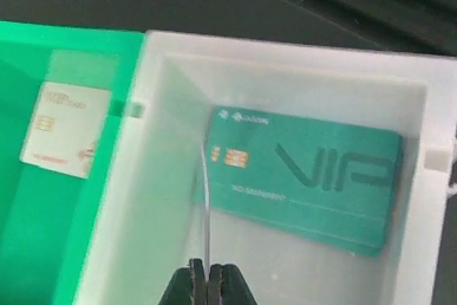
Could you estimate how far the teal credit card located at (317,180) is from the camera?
22.4 cm.

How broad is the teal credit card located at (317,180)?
5.6 cm.

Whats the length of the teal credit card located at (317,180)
9.0 cm.

